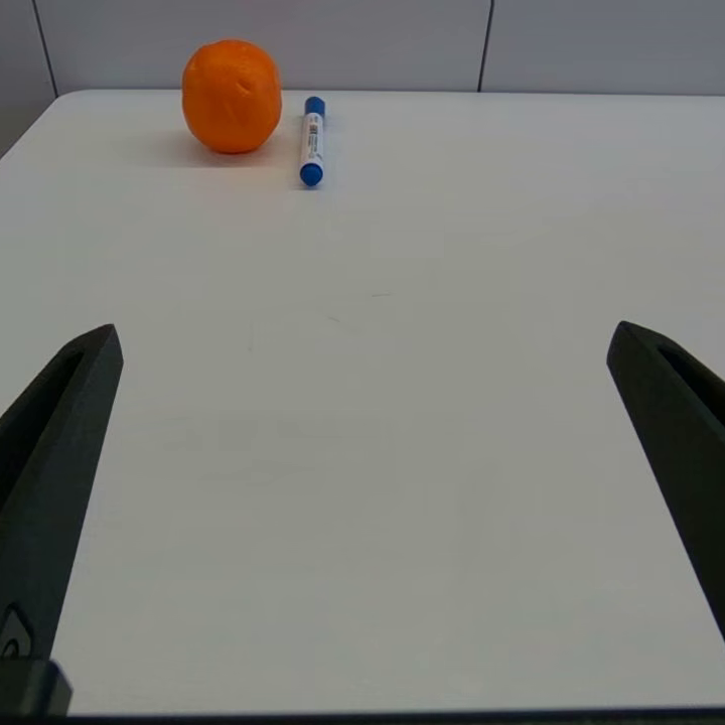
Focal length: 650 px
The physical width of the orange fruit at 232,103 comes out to 69 millimeters.
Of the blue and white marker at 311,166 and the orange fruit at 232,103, the blue and white marker is less tall.
